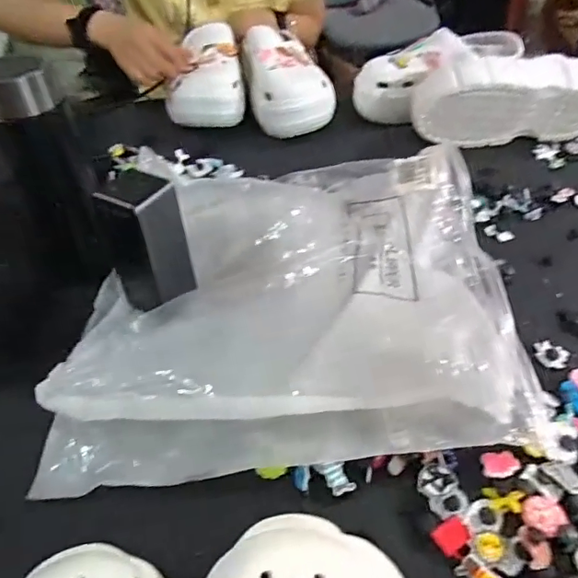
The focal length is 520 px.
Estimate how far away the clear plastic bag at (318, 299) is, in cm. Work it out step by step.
Edge pixels: (35, 394), (519, 335)
Physical size ≈ 42.1 cm
Size in pixels = √((519 - 35)² + (394 - 335)²) = 488 px
Distance = focal length · physical size / size in pixels = 520 · 42.1 / 488 = 44.9 cm
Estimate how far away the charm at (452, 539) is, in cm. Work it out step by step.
Edge pixels: (436, 526), (461, 555)
Physical size ≈ 2.4 cm
Size in pixels = √((461 - 436)² + (555 - 526)²) = 38 px
Distance = focal length · physical size / size in pixels = 520 · 2.4 / 38 = 32.8 cm
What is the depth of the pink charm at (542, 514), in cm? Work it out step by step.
Edge pixels: (524, 500), (568, 525)
Physical size ≈ 3.3 cm
Size in pixels = √((568 - 524)² + (525 - 500)²) = 51 px
Distance = focal length · physical size / size in pixels = 520 · 3.3 / 51 = 33.6 cm
